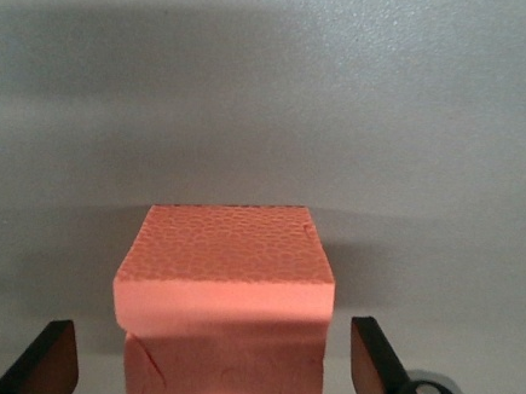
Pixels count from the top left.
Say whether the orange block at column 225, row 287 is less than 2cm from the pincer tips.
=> No
